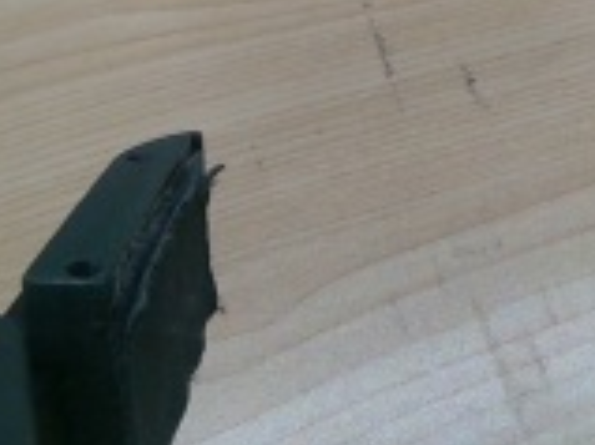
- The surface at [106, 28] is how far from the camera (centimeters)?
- 25.4 cm
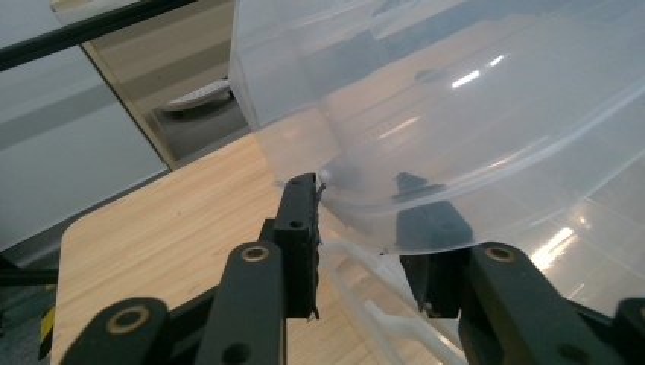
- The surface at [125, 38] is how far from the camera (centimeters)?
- 114.5 cm
